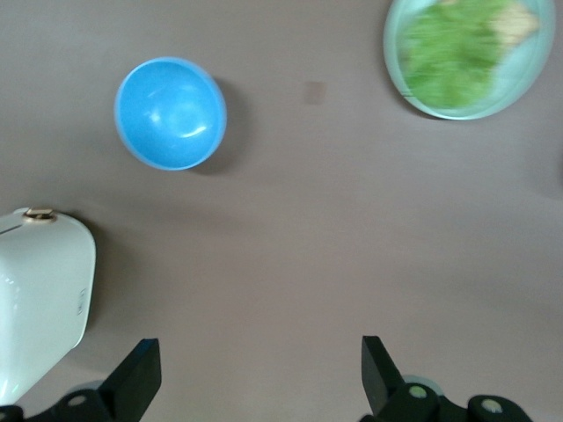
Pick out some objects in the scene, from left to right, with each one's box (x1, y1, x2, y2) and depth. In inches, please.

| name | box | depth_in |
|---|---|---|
| white toaster | [0, 208, 95, 405] | 16.3 |
| blue bowl | [114, 57, 227, 171] | 18.3 |
| light green plate | [384, 0, 556, 120] | 17.0 |
| green lettuce | [405, 0, 511, 108] | 16.3 |
| bread piece | [491, 2, 539, 53] | 16.0 |

